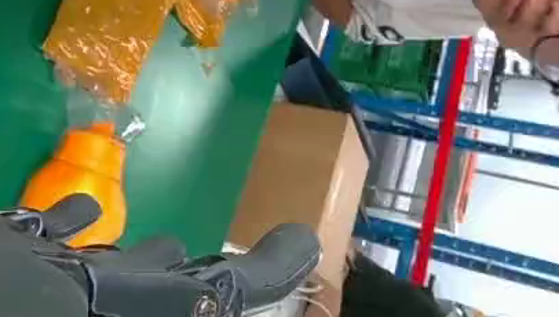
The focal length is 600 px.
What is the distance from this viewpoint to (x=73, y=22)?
43.8cm

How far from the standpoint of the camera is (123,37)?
500 mm

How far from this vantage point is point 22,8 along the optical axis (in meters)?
0.393

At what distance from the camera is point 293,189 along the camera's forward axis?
2.819 feet

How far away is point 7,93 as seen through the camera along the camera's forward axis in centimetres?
39.7

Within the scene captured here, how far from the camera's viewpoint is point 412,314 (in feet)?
5.104

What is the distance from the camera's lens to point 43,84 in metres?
0.431

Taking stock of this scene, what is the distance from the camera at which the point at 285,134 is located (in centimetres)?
88.8

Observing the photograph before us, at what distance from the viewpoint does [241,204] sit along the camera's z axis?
868 millimetres
